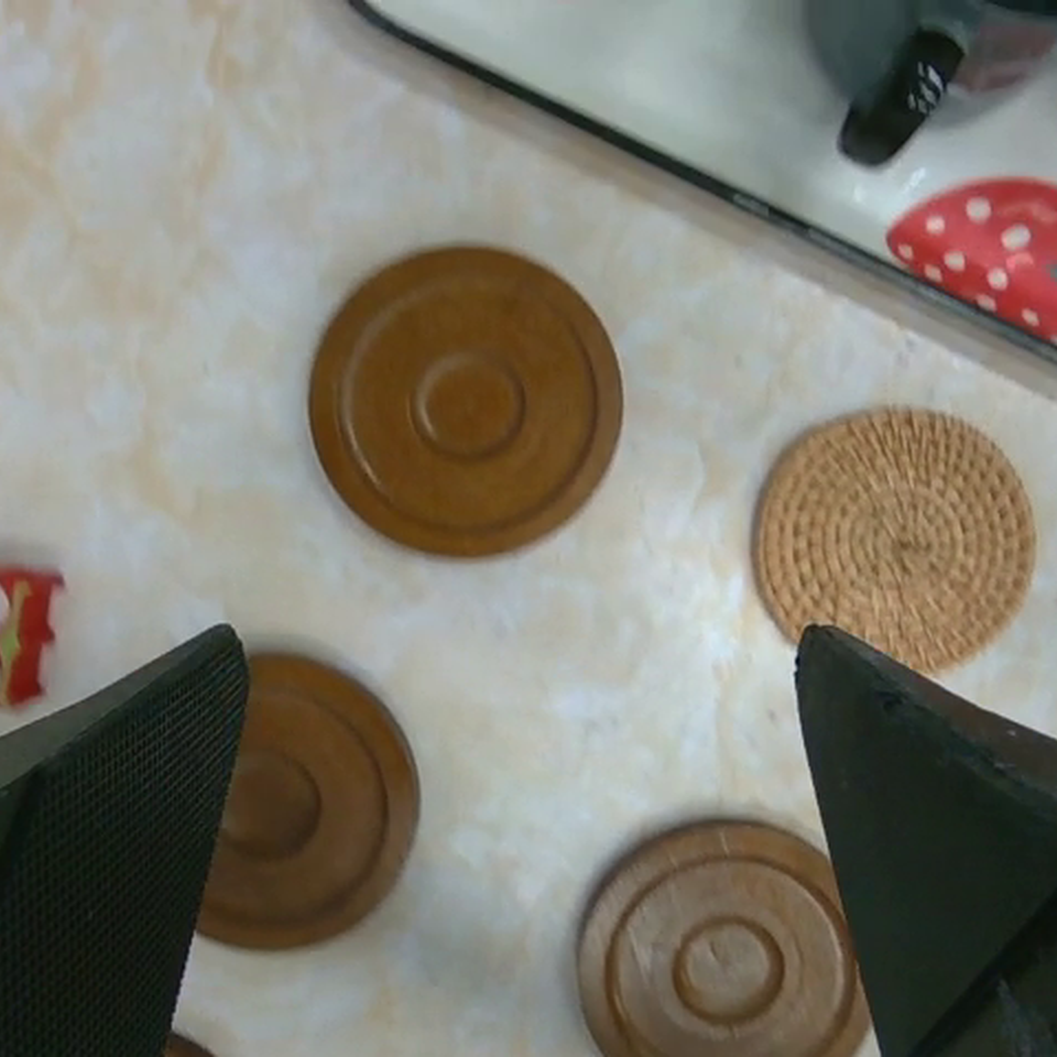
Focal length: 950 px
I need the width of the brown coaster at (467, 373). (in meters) Close to 0.108 meters.
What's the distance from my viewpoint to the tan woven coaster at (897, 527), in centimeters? Its depth is about 33.6 centimeters.
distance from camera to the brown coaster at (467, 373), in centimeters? Around 33.4 centimeters.
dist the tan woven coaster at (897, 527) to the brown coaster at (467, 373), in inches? About 6.3 inches.
